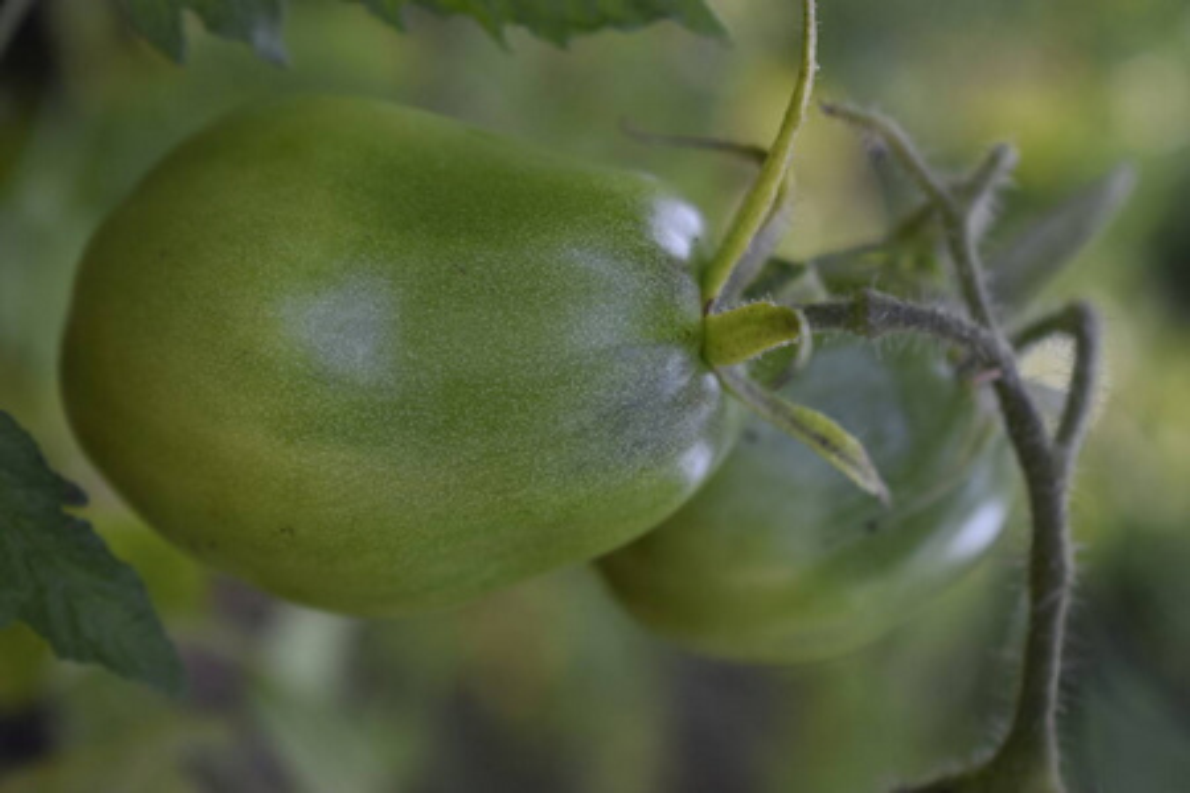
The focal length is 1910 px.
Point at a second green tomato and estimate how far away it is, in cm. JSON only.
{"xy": [823, 527], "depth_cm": 20.7}
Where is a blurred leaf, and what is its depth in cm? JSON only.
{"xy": [1056, 239], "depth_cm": 22.1}
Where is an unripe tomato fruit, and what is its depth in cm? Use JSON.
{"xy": [392, 358], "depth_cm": 17.3}
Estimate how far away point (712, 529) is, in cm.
20.6
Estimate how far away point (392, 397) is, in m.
0.173
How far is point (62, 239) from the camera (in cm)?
27.9
